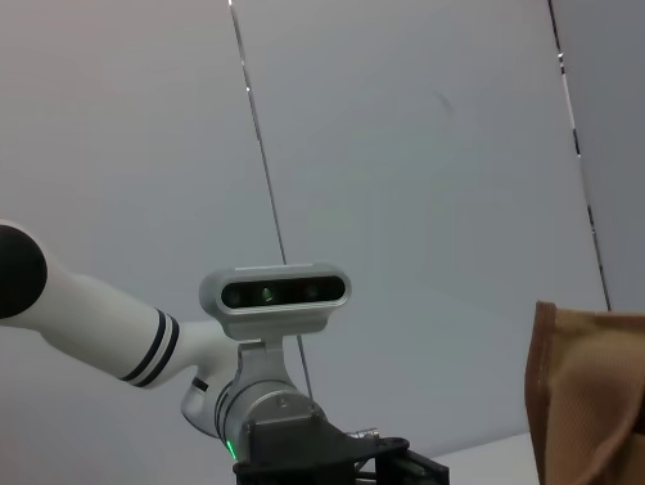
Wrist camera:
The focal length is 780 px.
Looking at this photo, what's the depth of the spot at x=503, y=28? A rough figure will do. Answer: 98 cm.
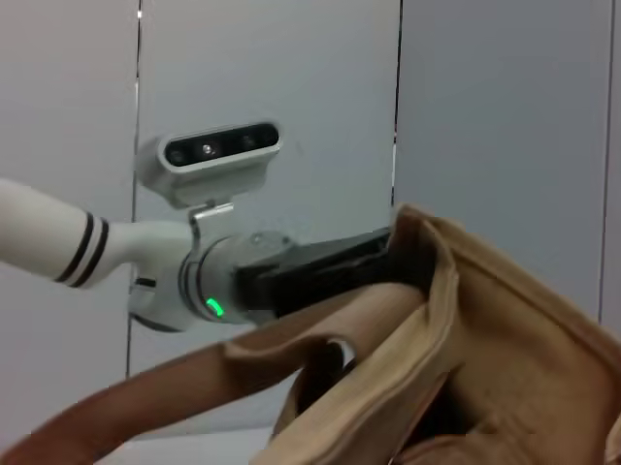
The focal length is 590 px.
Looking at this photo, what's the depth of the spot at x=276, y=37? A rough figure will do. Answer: 88 cm.
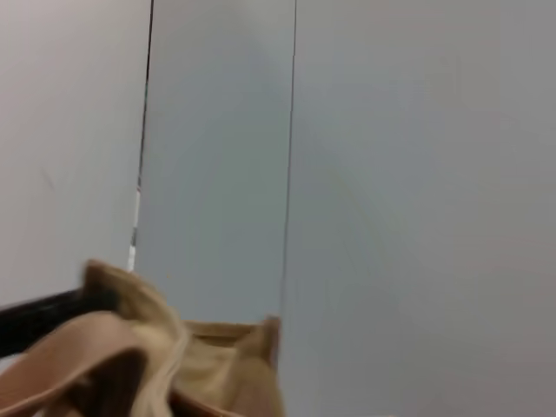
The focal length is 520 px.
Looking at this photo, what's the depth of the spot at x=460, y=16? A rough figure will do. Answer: 51 cm.
